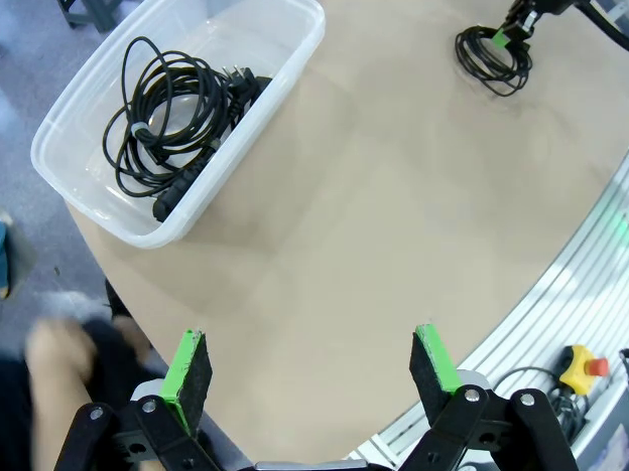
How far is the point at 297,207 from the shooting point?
43.9 centimetres

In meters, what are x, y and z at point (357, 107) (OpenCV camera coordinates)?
(0.057, -0.172, 0.467)

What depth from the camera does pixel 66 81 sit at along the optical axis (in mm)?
1344

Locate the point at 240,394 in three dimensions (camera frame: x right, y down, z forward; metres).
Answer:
(-0.088, 0.188, 0.401)

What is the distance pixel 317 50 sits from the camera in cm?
47.6

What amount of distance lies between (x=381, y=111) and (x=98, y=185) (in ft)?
1.260

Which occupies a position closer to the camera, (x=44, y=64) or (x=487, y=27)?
(x=487, y=27)

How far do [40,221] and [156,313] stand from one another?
1.302 meters

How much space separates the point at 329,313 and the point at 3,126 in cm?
190.5

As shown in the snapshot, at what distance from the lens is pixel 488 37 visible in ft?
1.645

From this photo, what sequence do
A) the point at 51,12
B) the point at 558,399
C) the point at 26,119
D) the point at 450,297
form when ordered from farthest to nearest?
1. the point at 51,12
2. the point at 26,119
3. the point at 558,399
4. the point at 450,297

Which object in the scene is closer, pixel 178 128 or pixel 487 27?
pixel 178 128

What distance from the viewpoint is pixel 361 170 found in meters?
0.453

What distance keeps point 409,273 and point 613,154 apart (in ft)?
1.615

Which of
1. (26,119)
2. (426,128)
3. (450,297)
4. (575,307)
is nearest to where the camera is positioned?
(450,297)

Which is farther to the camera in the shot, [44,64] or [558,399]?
[44,64]

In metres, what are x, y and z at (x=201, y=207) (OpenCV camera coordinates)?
(-0.130, -0.032, 0.405)

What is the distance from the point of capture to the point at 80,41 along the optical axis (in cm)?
137.6

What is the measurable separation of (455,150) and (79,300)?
1.404 metres

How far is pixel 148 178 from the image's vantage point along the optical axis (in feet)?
1.277

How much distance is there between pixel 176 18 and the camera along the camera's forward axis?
0.401m

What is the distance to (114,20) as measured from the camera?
4.552 ft

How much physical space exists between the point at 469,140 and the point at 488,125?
0.048m
